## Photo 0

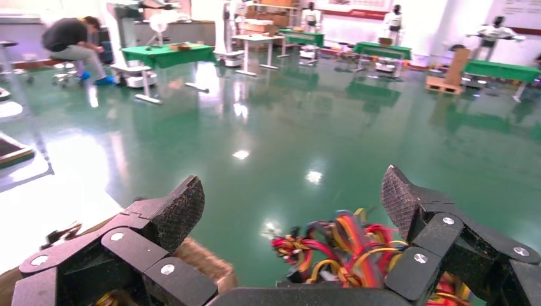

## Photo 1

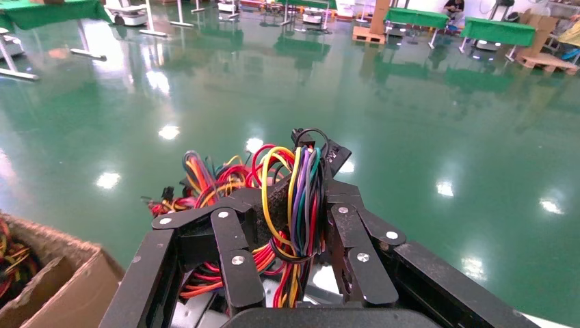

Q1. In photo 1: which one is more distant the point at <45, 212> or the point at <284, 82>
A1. the point at <284, 82>

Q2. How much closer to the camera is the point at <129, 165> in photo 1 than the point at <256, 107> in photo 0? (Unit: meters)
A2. 1.75 m

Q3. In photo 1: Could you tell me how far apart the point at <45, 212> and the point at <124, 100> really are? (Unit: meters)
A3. 1.50 m

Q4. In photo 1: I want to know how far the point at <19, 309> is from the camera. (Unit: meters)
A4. 0.36 m

